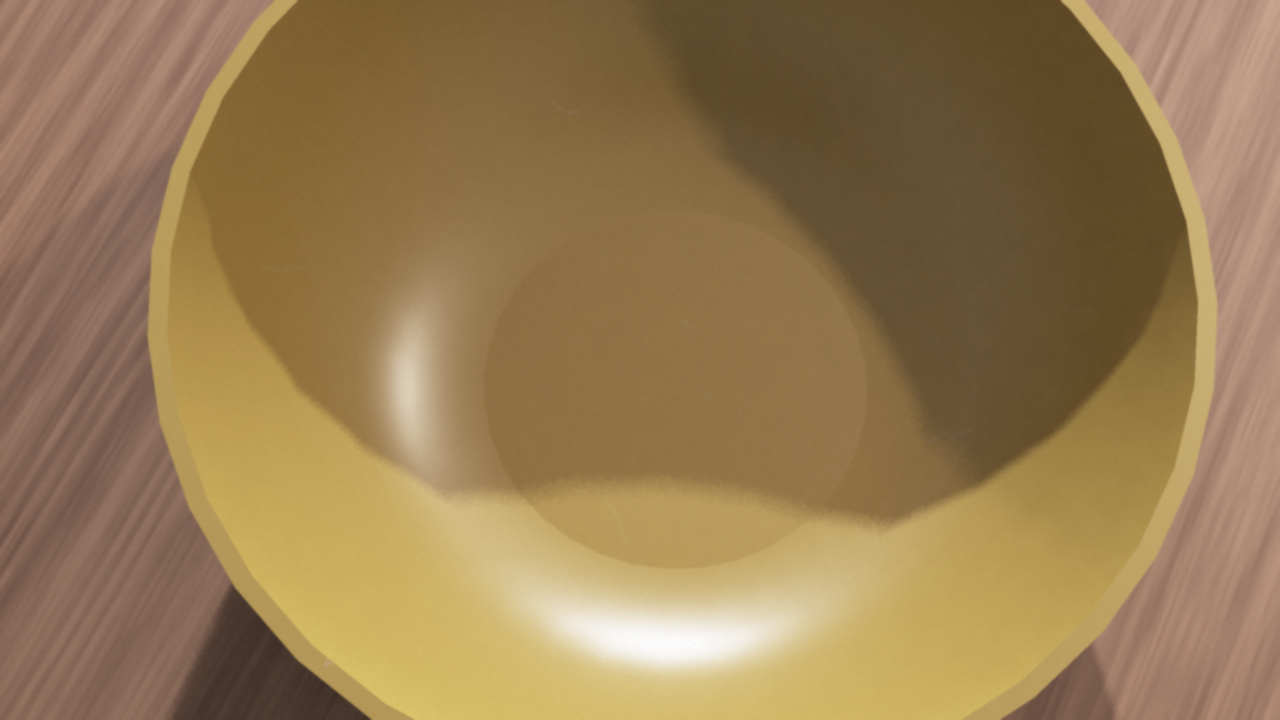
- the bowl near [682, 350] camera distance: 38 cm
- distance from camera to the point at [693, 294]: 39 cm
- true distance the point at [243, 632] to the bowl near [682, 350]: 9 cm
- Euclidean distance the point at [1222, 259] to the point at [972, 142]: 6 cm
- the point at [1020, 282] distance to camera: 37 cm
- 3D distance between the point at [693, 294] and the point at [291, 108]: 8 cm
